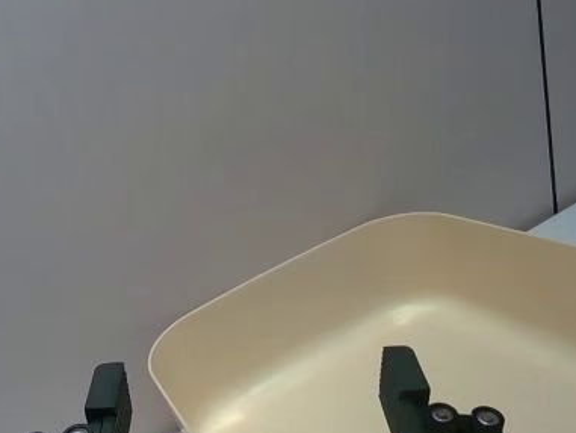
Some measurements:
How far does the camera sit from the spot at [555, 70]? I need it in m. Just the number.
0.560
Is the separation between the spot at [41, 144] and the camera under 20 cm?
no
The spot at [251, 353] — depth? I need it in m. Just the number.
0.411
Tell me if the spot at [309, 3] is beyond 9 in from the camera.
yes
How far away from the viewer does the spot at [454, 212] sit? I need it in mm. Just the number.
526
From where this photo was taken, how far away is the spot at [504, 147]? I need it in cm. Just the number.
54.2
